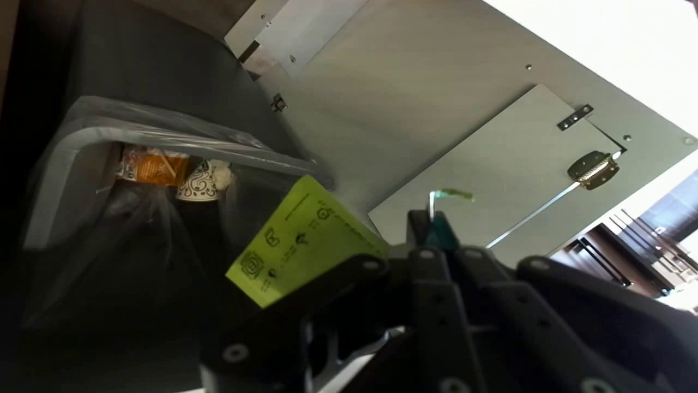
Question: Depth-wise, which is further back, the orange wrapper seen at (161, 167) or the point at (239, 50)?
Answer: The point at (239, 50) is deeper.

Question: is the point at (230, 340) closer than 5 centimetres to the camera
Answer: no

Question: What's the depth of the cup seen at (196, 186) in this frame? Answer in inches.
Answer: Depth: 29.9 inches.

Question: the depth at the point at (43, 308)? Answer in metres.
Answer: 0.592 metres.

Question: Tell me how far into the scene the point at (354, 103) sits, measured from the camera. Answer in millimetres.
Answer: Roughly 767 millimetres.

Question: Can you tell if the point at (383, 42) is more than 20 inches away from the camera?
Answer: yes

